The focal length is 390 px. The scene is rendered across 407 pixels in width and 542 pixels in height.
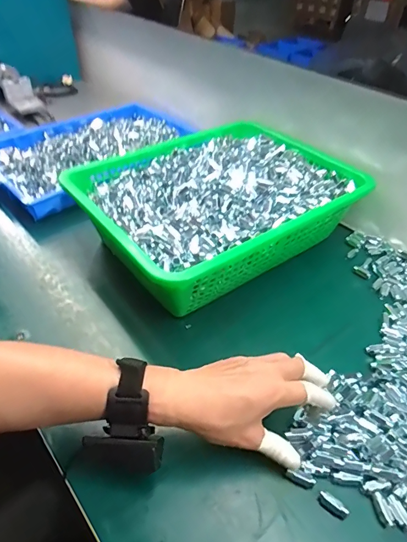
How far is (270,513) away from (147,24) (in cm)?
92.8

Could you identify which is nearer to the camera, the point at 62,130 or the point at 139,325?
the point at 139,325

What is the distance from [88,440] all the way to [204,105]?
82.0cm

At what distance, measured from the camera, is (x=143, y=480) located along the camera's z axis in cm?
37.8

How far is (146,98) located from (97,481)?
0.91 metres

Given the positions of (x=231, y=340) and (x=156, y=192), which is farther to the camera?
(x=156, y=192)

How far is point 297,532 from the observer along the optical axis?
0.35 metres

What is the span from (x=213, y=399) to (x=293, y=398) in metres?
0.08

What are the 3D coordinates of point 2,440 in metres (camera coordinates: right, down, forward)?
(-0.579, 0.487, 1.129)

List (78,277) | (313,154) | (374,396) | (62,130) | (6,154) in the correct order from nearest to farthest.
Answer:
(374,396)
(78,277)
(313,154)
(6,154)
(62,130)

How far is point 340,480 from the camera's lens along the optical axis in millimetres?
375

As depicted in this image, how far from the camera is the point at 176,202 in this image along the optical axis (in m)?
0.57

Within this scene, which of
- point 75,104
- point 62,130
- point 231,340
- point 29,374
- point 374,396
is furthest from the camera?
point 75,104

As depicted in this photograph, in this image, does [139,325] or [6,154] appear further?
[6,154]

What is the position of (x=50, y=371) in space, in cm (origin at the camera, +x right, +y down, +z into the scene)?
(-12.8, 8.4, 32.8)

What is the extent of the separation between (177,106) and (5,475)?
1.10m

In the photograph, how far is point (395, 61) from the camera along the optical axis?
28.18 inches

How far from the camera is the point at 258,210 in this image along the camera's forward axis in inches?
22.47

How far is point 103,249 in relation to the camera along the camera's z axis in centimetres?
63.0

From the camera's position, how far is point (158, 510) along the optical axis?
359 millimetres

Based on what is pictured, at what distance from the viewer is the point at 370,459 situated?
1.253 ft

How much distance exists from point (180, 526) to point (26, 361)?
0.653 ft

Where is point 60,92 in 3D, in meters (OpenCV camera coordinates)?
(-0.388, -0.485, 1.065)
